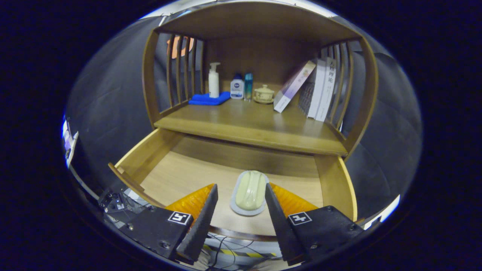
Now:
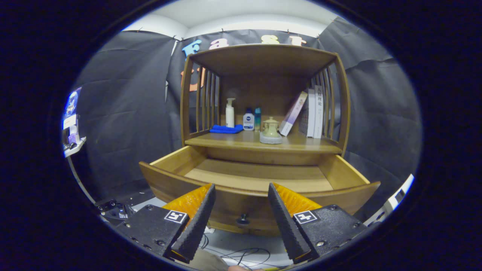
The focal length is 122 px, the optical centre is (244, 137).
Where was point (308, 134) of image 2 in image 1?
[310, 114]
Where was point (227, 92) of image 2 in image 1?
[212, 55]
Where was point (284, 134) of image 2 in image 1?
[279, 111]
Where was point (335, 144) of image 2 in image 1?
[340, 139]
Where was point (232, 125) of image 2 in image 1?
[216, 94]
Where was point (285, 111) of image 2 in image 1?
[284, 80]
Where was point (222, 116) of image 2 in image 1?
[206, 82]
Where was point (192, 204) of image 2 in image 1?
on the gripper
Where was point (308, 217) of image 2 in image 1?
on the gripper
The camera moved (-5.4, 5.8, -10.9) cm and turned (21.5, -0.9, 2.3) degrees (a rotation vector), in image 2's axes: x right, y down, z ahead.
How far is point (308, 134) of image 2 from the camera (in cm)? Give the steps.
In image 1: (310, 114)
Lens distortion: too large to triangulate
Estimated depth ≈ 48.0 cm
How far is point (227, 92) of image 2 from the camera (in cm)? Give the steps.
In image 1: (212, 55)
Lens distortion: too large to triangulate
Estimated depth ≈ 66.2 cm
